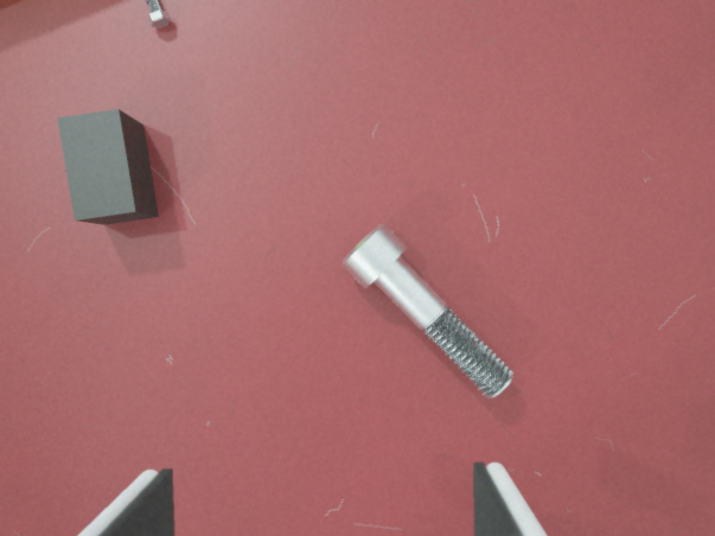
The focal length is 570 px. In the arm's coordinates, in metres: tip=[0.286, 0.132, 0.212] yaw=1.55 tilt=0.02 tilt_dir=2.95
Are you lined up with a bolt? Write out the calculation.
Bolt: pixel (425, 308)
Where the gripper would land: (347, 376)
Offset right in the image ≈ 0.033 m
Offset up in the image ≈ 0.031 m
Image right, in the arm's axes = (cos(yaw), sin(yaw)) = (cos(1.55), sin(1.55)) = (0.021, 1.000)
Image up, in the arm's axes = (-sin(yaw), cos(yaw)) = (-1.000, 0.021)
Move = offset right × image right + offset up × image up = 0.033 × (0.021, 1.000) + 0.031 × (-1.000, 0.021) = (-0.030, 0.034) m
Target = tip + move = (0.286, 0.132) + (-0.030, 0.034) = (0.256, 0.166) m
Length of the move = √((-0.030)² + 0.034²) = 0.045 m
Lined up (within 0.02 m)? 0.045 ≥ 0.02, so no
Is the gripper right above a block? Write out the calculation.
Block: pixel (107, 167)
Where the gripper would land: (347, 376)
Offset right in the image ≈ -0.091 m
Offset up in the image ≈ 0.088 m
Image right, in the arm's axes = (cos(yaw), sin(yaw)) = (cos(1.55), sin(1.55)) = (0.021, 1.000)
Image up, in the arm's axes = (-sin(yaw), cos(yaw)) = (-1.000, 0.021)
Move = offset right × image right + offset up × image up = -0.091 × (0.021, 1.000) + 0.088 × (-1.000, 0.021) = (-0.090, -0.089) m
Target = tip + move = (0.286, 0.132) + (-0.090, -0.089) = (0.196, 0.043) m
Length of the move = √((-0.090)² + (-0.089)²) = 0.127 m
Lined up (within 0.02 m)? 0.127 ≥ 0.02, so no
